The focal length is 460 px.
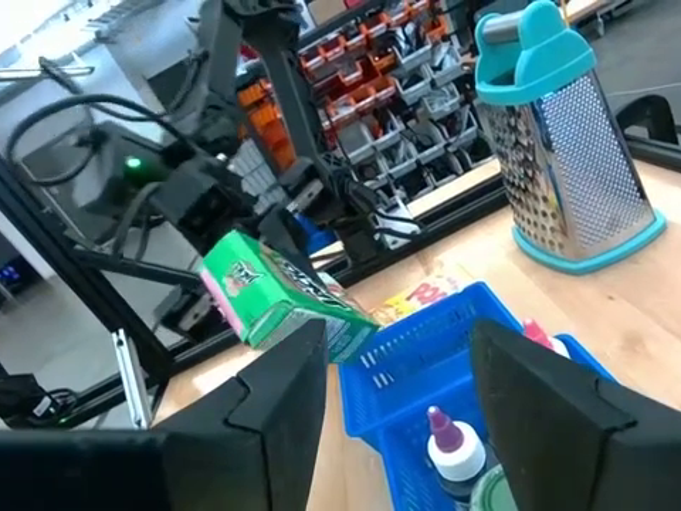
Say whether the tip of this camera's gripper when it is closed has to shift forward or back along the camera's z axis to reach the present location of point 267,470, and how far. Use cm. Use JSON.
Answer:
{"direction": "back", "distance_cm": 4.9}

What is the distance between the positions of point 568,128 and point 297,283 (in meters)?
0.281

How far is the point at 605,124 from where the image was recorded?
398 millimetres

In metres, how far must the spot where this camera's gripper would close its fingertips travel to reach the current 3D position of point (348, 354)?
0.245

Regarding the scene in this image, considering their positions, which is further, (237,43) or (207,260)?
(237,43)

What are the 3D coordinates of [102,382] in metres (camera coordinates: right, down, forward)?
(-0.403, 0.215, 0.779)

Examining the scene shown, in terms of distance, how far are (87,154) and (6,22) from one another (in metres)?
4.924

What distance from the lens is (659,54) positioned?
3055 millimetres

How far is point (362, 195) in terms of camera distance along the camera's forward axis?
2.029 feet

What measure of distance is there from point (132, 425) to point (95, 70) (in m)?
5.085

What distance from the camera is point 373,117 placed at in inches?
85.42

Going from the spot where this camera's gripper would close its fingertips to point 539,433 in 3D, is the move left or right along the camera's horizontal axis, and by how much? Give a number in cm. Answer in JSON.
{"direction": "right", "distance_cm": 1.9}

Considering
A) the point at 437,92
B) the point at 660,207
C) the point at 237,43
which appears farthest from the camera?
the point at 437,92

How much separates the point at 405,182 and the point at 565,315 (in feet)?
6.329

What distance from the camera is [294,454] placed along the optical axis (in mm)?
72

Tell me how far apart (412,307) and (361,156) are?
1.805 meters

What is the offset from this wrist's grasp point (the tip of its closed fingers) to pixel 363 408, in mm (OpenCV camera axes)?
(7, 112, 283)

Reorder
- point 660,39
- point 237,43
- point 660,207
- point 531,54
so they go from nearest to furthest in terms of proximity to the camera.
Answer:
point 531,54 < point 660,207 < point 237,43 < point 660,39

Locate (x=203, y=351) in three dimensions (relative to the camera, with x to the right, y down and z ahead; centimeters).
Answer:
(-20.7, 14.5, 69.7)

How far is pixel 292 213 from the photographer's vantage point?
0.390 meters

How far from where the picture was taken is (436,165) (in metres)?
2.253

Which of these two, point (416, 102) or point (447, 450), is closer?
point (447, 450)

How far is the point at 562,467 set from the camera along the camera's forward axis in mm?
66

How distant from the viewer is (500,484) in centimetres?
19.3

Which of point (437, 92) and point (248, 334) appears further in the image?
point (437, 92)

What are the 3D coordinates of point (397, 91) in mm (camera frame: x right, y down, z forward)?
(267, -757, 2101)

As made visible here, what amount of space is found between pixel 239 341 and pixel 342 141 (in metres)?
1.672
